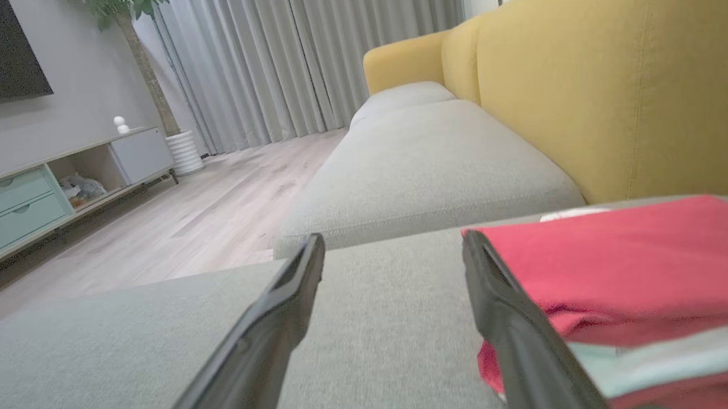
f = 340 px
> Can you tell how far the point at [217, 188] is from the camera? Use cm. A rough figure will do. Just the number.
249
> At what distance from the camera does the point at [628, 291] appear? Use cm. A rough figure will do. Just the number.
17
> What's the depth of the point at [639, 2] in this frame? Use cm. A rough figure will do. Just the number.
40
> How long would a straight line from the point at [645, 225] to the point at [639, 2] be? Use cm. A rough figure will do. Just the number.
37
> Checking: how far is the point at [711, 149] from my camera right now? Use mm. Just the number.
417
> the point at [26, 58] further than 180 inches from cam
no
